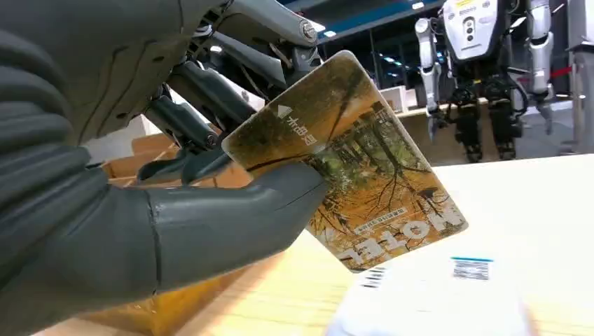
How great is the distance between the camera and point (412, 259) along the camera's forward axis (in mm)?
203

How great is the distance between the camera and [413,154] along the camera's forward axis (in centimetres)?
12.8
